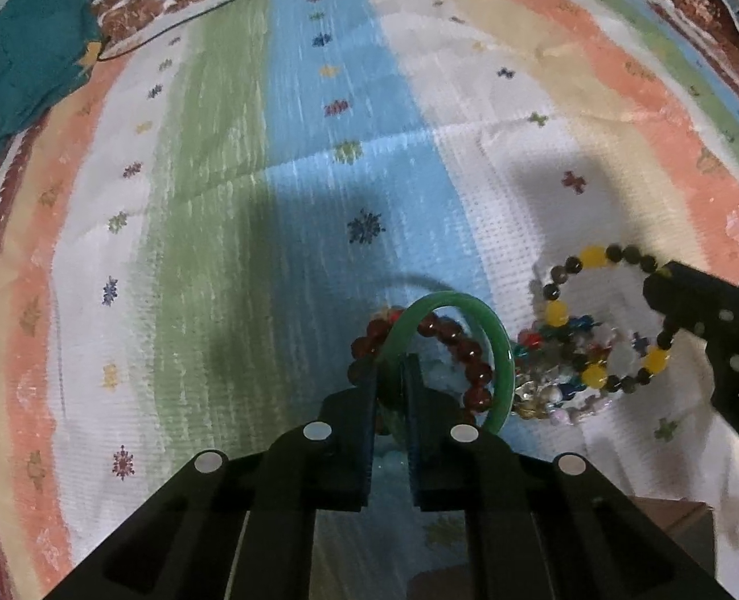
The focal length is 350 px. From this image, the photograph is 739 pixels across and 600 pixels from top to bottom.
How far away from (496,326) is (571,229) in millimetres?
98

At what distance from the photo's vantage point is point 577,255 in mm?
182

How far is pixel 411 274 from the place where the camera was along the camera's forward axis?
0.191m

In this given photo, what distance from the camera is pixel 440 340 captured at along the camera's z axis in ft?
0.583

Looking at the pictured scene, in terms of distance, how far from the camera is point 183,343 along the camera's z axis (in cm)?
18.5

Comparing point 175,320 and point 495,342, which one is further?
point 175,320

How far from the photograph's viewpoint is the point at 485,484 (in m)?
0.060

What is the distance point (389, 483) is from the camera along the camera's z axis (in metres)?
0.157

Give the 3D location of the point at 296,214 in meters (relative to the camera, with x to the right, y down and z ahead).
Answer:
(-0.045, -0.053, 0.210)

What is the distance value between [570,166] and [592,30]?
11.20 inches

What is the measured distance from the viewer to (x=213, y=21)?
318mm

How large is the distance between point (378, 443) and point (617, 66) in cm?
42.1

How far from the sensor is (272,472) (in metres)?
0.065

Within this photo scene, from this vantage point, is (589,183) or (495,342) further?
(589,183)

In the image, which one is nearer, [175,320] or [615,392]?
[615,392]

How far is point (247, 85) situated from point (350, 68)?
0.095 m

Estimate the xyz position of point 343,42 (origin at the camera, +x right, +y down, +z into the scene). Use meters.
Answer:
(-0.029, -0.246, 0.269)

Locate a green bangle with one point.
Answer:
(500, 356)
